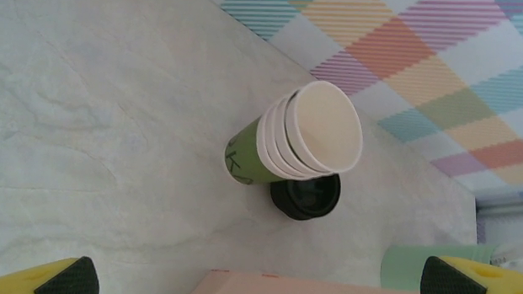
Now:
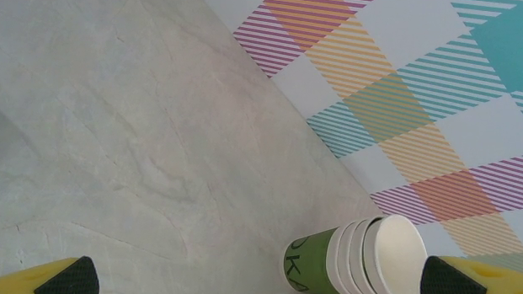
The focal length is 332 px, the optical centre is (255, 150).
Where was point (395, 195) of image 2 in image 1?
[334, 65]
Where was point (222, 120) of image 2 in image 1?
[116, 29]
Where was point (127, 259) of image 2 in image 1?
[48, 204]
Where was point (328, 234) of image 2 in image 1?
[256, 122]
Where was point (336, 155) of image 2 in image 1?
[263, 38]
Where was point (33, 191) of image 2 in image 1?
out of view
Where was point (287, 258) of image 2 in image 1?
[227, 156]
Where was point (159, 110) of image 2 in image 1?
[30, 35]
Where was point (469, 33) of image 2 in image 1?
out of view
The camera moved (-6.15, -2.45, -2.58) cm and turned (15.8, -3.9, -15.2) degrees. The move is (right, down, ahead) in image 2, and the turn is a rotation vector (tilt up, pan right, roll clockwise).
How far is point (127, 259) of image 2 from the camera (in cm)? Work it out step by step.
Same point in image 1: (48, 204)
Lens distortion: small
Corrected for the turn = (48, 204) rotated by (-15.8, 3.9, 15.2) degrees = (47, 242)
Parallax in x = 47 − 127 = -80 px
Pixels from centre = 47 − 255 = -208 px
Depth = (focal length × move right − pixels from centre × move ahead) ÷ parallax = (332 × (-6.15) − (-208) × (-2.58)) ÷ (-80) = (-2041.8 − 536.64) ÷ (-80) = -2578.44 ÷ (-80) = 32.2 cm
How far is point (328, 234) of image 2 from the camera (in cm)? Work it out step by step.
Same point in image 1: (256, 122)
Lens distortion: small
Corrected for the turn = (256, 122) rotated by (-15.8, 3.9, 15.2) degrees = (274, 218)
Parallax in x = 274 − 328 = -54 px
Pixels from centre = 274 − 255 = 19 px
Depth = (focal length × move right − pixels from centre × move ahead) ÷ parallax = (332 × (-6.15) − 19 × (-2.58)) ÷ (-54) = (-2041.8 − (-49.02)) ÷ (-54) = -1992.78 ÷ (-54) = 36.9 cm
